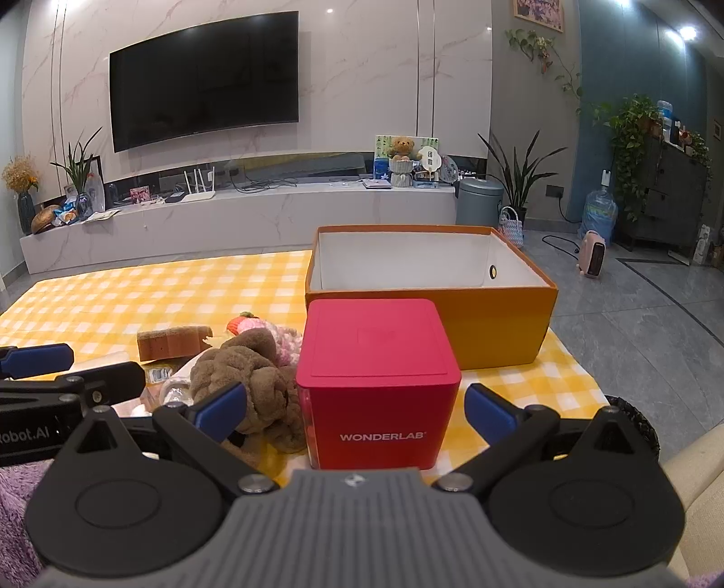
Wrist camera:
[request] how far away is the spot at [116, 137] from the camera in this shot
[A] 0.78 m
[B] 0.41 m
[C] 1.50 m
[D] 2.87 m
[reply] [C] 1.50 m
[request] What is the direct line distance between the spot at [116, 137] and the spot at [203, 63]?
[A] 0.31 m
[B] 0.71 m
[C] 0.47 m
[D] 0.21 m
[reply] [B] 0.71 m
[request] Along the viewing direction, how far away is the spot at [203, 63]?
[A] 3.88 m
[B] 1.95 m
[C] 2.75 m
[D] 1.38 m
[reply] [D] 1.38 m
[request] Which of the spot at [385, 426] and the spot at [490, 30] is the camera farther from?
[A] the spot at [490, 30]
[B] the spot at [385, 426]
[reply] [A] the spot at [490, 30]
